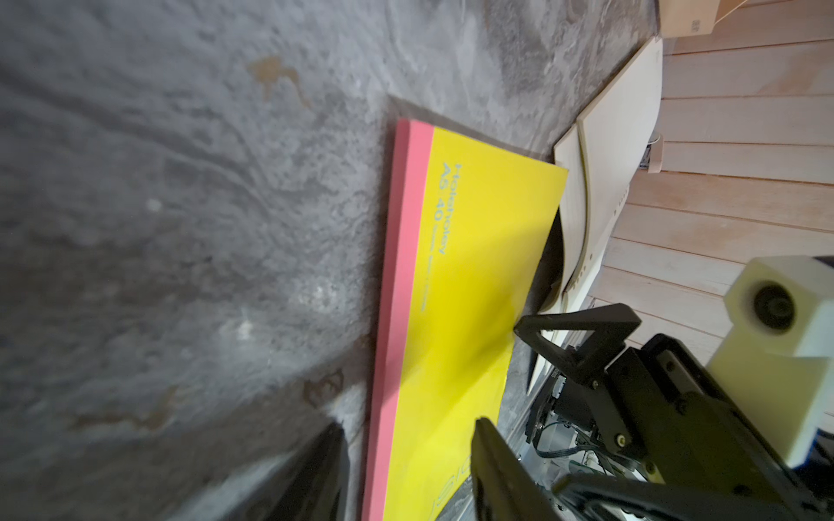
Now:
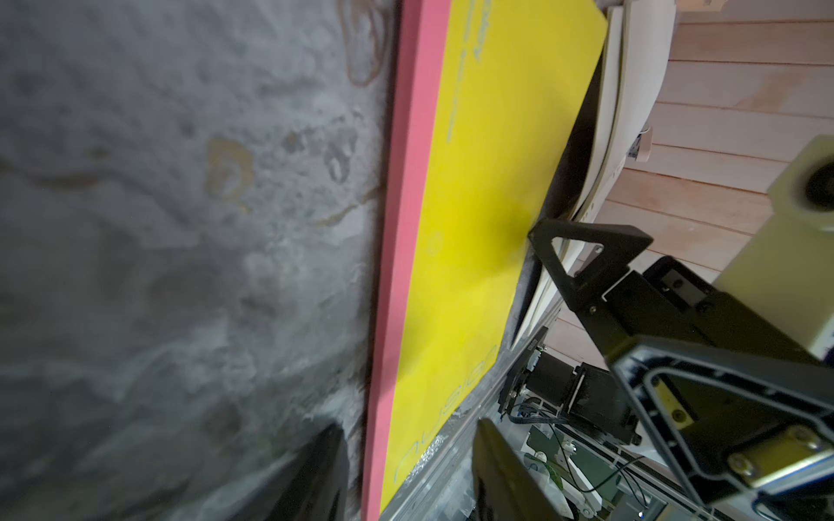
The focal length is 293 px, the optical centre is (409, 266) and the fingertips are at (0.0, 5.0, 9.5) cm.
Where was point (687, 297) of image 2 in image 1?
[678, 383]
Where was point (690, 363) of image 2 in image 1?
[618, 499]
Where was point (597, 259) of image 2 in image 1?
[592, 338]
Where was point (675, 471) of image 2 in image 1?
out of view
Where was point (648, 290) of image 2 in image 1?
[642, 371]
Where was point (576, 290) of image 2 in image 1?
[574, 367]
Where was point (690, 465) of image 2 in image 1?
out of view
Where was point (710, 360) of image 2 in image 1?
[636, 497]
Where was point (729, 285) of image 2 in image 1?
[719, 373]
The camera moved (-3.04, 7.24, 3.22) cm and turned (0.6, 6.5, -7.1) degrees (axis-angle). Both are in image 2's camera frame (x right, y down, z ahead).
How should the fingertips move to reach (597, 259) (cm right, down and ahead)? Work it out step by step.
Match in image 1: (592, 338)
Lens distortion: small
With the camera's turn undone = (592, 338) rotated by (-0.6, -6.5, 7.1) degrees = (540, 356)
Disparity in y = 356 − 259 = 97 px
Pixels from centre = 356 − 266 = 90 px
Depth = (focal length × move down − pixels from centre × move ahead) ÷ disparity = (293 × 7.24 − 90 × 3.22) ÷ 97 = (2121.32 − 289.8) ÷ 97 = 1831.52 ÷ 97 = 18.9 cm
Right of the camera = (x − centre x) × depth ÷ focal length = (597 − 409) × 18.9 ÷ 293 = 12.1 cm
Down from the camera = (y − centre y) × depth ÷ focal length = (259 − 266) × 18.9 ÷ 293 = -0.5 cm
From the fingertips = (right, down, depth) − fingertips = (12.1, -0.5, 18.9) − (0.0, 5.0, 9.5) = (12.1, -5.5, 9.4) cm
If I closed now, would that point be between the fingertips? no
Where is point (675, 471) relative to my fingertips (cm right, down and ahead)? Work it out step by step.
Match in image 1: out of view, so can't triangulate
Depth ≈ 11.7 cm
Right of the camera ≈ 10.7 cm
Down from the camera ≈ 7.7 cm
From the fingertips = (right, down, depth) − fingertips = (10.7, 7.7, 11.7) − (0.0, 5.0, 9.5) = (10.7, 2.7, 2.2) cm
If I closed now, would that point be between the fingertips? no
